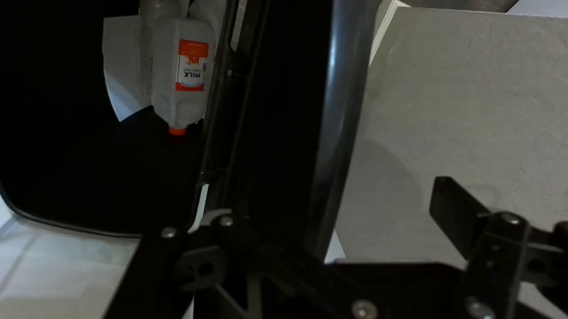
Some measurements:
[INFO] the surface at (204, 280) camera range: 0.114 meters
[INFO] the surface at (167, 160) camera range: 0.653 meters
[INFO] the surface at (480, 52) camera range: 0.496 meters
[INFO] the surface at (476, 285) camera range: 0.076 meters
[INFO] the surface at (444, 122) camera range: 0.532 meters
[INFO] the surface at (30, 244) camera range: 0.456 meters
